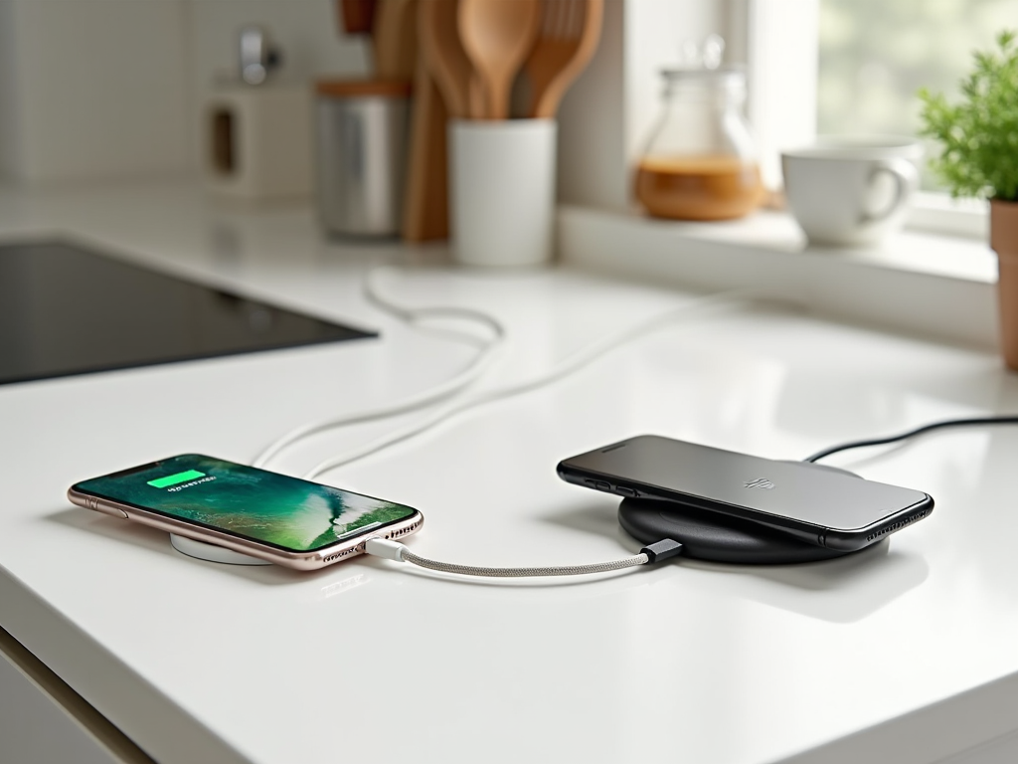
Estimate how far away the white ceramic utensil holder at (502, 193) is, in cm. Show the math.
Edges: (505, 120), (505, 268)
Real size ≈ 16.8 cm
Size in the image = 268 − 120 = 148 px
Focal length ≈ 1290 px
Depth = focal length × real size / size in the image = 1290 × 16.8 / 148 = 146.4 cm
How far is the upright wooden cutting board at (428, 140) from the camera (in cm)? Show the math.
Edges: (420, 58), (419, 243)
Real size ≈ 23.4 cm
Size in the image = √((420 − 419)² + (243 − 58)²) = 185 px
Depth = focal length × real size / size in the image = 1290 × 23.4 / 185 = 163.2 cm
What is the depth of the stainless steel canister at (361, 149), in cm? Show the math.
Edges: (362, 78), (362, 239)
Real size ≈ 20.8 cm
Size in the image = 239 − 78 = 161 px
Depth = focal length × real size / size in the image = 1290 × 20.8 / 161 = 166.7 cm
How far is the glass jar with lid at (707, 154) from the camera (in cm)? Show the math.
Edges: (700, 68), (700, 220)
Real size ≈ 16.6 cm
Size in the image = 220 − 68 = 152 px
Depth = focal length × real size / size in the image = 1290 × 16.6 / 152 = 140.9 cm
